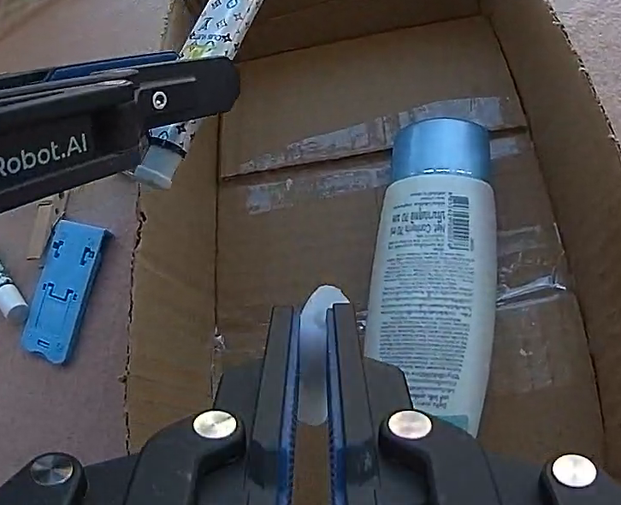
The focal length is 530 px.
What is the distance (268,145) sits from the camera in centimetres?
26.0

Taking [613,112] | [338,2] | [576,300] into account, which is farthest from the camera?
[338,2]

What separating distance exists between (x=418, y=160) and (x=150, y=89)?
114 mm

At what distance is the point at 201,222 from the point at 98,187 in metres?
0.091

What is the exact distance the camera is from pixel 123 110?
0.099 meters

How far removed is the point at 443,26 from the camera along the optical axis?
0.260m

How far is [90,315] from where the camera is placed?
0.841ft

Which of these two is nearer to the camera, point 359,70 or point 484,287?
point 484,287

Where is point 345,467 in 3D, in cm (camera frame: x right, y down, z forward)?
(0.5, 3.2, 7.3)

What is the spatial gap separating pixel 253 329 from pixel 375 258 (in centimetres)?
6.4

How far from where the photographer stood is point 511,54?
9.09 inches

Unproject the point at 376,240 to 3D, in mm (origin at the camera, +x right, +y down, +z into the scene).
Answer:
(26, -5, 210)

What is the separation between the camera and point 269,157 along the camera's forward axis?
25.7 centimetres

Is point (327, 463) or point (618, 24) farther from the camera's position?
point (618, 24)

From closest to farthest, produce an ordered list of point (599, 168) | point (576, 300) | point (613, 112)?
point (599, 168), point (576, 300), point (613, 112)

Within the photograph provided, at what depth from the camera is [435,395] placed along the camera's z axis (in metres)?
0.169

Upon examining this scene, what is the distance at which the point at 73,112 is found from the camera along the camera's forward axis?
3.42 inches

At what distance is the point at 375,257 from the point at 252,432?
13.0 centimetres

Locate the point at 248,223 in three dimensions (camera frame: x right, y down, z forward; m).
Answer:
(-0.029, -0.013, 0.247)

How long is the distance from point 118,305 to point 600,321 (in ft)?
0.717

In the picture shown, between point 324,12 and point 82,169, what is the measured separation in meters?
0.208

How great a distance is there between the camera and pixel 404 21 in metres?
0.263
